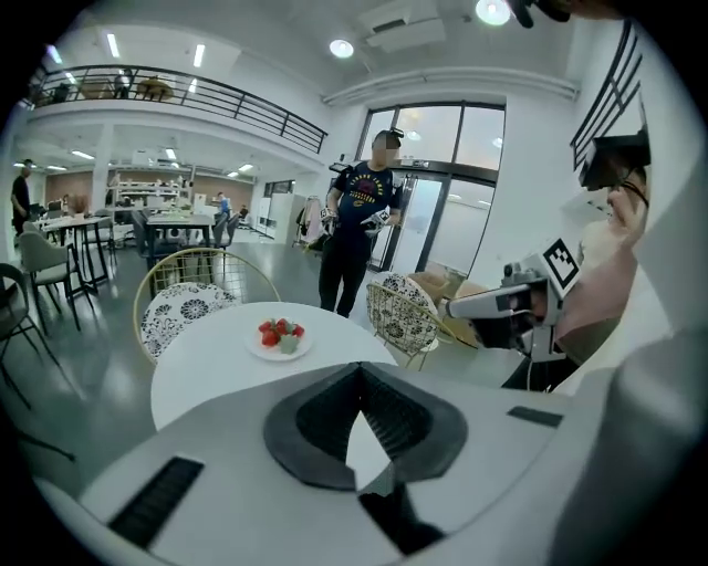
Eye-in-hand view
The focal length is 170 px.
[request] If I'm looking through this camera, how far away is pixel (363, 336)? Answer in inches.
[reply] About 17.5 in from the camera.
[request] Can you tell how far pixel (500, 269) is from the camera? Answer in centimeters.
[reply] I'd estimate 243.4 cm.
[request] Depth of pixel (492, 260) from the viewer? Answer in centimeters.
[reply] It's about 250.9 cm away.
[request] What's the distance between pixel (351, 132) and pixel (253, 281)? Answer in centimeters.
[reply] Straight line: 465.4 cm.
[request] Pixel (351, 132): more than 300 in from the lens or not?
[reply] no
